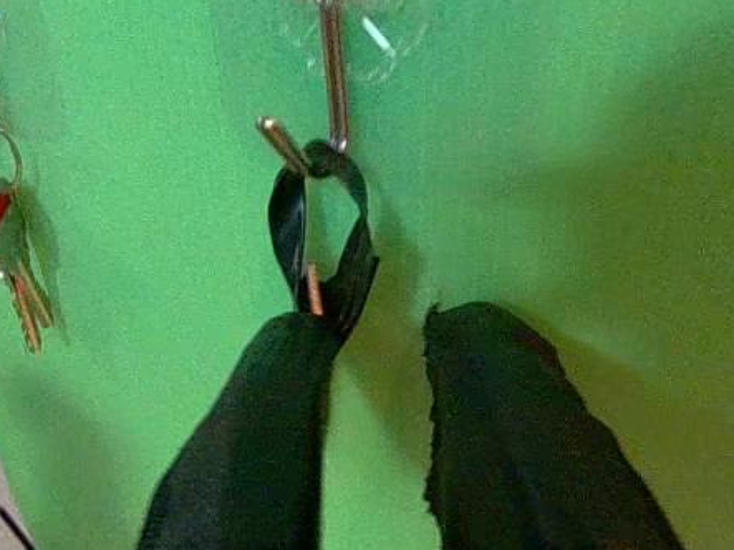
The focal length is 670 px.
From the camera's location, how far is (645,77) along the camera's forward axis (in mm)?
72

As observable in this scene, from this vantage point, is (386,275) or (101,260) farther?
(101,260)

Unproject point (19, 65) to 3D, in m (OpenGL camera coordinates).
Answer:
(-0.071, 0.043, -0.131)

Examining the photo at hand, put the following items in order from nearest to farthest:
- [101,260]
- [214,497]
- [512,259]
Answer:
[214,497] < [512,259] < [101,260]

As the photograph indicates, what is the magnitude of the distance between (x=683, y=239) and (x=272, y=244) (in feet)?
0.207

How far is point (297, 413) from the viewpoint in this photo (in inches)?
2.96

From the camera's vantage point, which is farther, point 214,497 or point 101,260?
point 101,260

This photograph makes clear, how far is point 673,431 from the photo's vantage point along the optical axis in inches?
3.56

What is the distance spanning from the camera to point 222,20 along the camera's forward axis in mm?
99

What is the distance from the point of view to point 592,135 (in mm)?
78

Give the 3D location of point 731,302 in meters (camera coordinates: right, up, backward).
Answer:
(0.041, -0.003, -0.079)

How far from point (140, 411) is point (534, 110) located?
13.2cm

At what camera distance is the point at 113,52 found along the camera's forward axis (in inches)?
4.52

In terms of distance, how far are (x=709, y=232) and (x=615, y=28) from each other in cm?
2.5

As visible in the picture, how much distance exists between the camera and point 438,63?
8.4 centimetres

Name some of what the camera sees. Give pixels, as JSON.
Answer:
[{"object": "clear-backed hook", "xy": [330, 62]}]

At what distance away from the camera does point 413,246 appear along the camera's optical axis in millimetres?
98

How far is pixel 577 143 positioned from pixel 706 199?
1.5 cm
